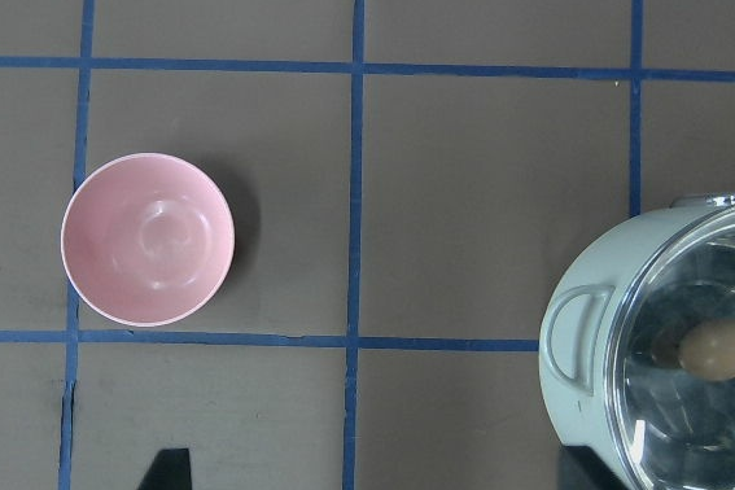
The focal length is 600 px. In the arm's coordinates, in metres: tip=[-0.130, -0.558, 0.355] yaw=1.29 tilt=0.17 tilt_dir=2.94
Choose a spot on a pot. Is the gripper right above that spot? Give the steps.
Pot: pixel (609, 341)
Spot straight below the gripper: (344, 341)
Error right in the image ≈ 0.167 m
Error up in the image ≈ 0.011 m
Image right, in the arm's axes = (cos(yaw), sin(yaw)) = (cos(1.29), sin(1.29)) = (0.277, 0.961)
Image up, in the arm's axes = (-sin(yaw), cos(yaw)) = (-0.961, 0.277)
Move = error right × image right + error up × image up = 0.167 × (0.277, 0.961) + 0.011 × (-0.961, 0.277) = (0.036, 0.164) m
Goal = tip + move = (-0.130, -0.558) + (0.036, 0.164) = (-0.094, -0.394) m
Distance to move = √(0.036² + 0.164²) = 0.168 m
Lined up (within 0.02 m)? 0.168 ≥ 0.02, so no
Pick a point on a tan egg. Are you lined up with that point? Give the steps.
Tan egg: pixel (707, 346)
Spot straight below the gripper: (344, 341)
Error right in the image ≈ 0.265 m
Error up in the image ≈ 0.001 m
Image right, in the arm's axes = (cos(yaw), sin(yaw)) = (cos(1.29), sin(1.29)) = (0.277, 0.961)
Image up, in the arm's axes = (-sin(yaw), cos(yaw)) = (-0.961, 0.277)
Move = error right × image right + error up × image up = 0.265 × (0.277, 0.961) + 0.001 × (-0.961, 0.277) = (0.072, 0.255) m
Goal = tip + move = (-0.130, -0.558) + (0.072, 0.255) = (-0.058, -0.303) m
Distance to move = √(0.072² + 0.255²) = 0.265 m
Lined up (within 0.02 m)? 0.265 ≥ 0.02, so no
